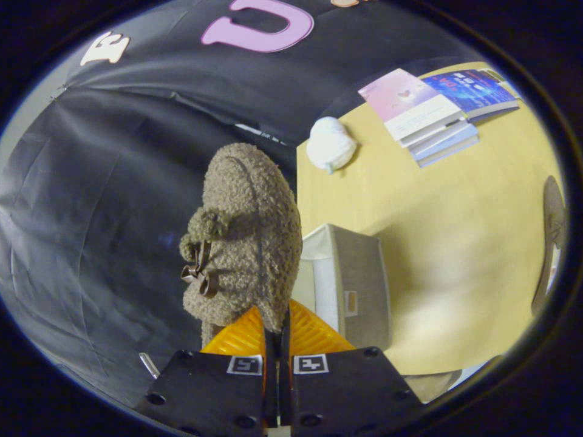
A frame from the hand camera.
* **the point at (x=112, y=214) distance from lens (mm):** 382
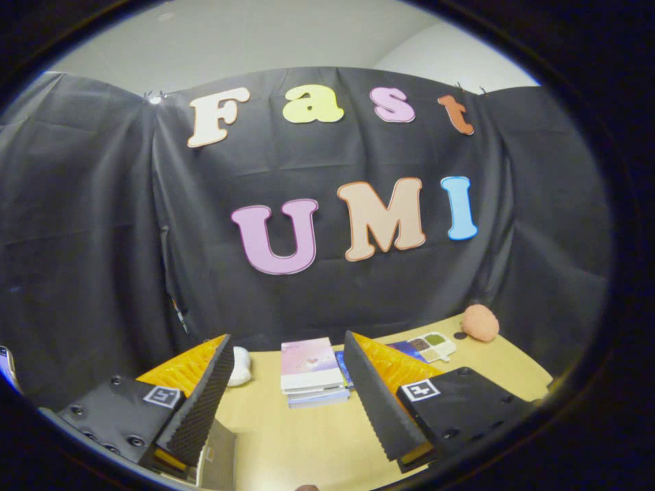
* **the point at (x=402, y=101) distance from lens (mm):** 775
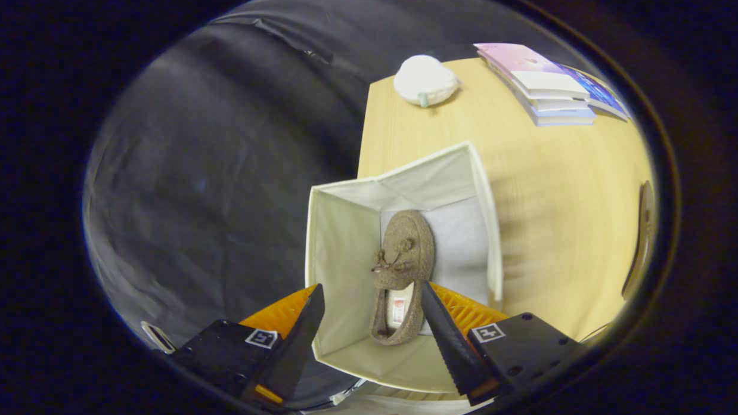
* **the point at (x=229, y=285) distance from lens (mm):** 306
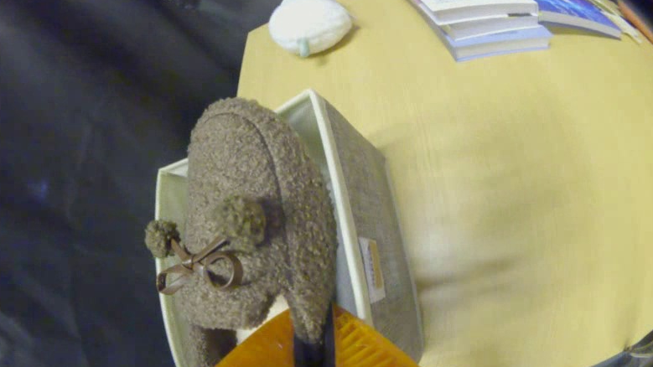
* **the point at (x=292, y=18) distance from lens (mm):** 362
